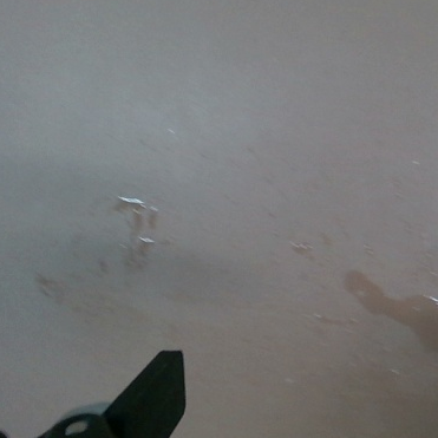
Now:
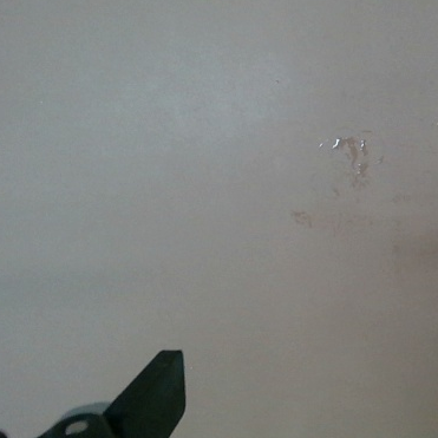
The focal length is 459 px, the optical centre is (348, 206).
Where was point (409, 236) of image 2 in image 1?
[182, 351]
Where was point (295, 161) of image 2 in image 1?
[60, 212]
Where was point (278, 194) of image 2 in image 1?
[26, 248]
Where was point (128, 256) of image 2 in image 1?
out of view
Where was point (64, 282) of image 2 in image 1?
out of view
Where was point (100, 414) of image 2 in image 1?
on the gripper
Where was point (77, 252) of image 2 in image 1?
out of view
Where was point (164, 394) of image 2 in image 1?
on the gripper
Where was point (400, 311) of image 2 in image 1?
out of view
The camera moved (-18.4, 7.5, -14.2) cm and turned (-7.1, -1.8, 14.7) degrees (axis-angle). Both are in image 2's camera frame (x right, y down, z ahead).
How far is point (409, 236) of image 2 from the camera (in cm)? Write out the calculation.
In image 1: (182, 351)
Lens distortion: small
With the camera's turn undone = (182, 351) rotated by (7.1, 1.8, -14.7) degrees = (237, 323)
Parallax in x = 237 - 409 = -172 px
Pixels from centre = 237 - 348 = -111 px
Depth = (focal length · move right - pixels from centre · move ahead) / parallax = (459 · (-18.4) - (-111) · (-14.2)) / (-172) = (-8445.6 - 1576.2) / (-172) = -10021.8 / (-172) = 58.3 cm
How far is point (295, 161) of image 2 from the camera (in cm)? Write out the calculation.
In image 1: (60, 212)
Lens distortion: small
With the camera's turn undone = (60, 212) rotated by (7.1, 1.8, -14.7) degrees = (84, 226)
Parallax in x = 84 - 295 = -211 px
Pixels from centre = 84 - 348 = -264 px
Depth = (focal length · move right - pixels from centre · move ahead) / parallax = (459 · (-18.4) - (-264) · (-14.2)) / (-211) = (-8445.6 - 3748.8) / (-211) = -12194.4 / (-211) = 57.8 cm
